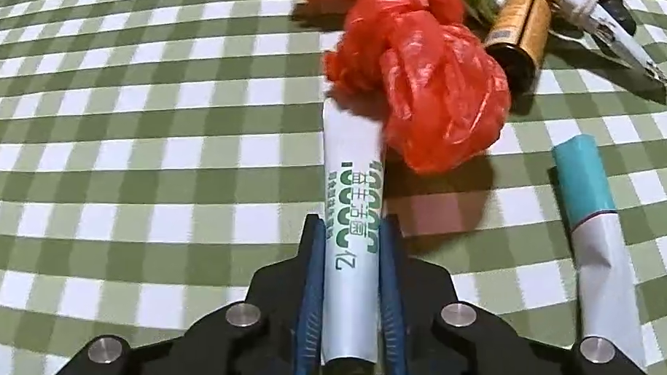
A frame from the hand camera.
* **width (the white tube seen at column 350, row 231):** 1.3 centimeters.
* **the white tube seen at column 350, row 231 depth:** 11.2 centimeters.
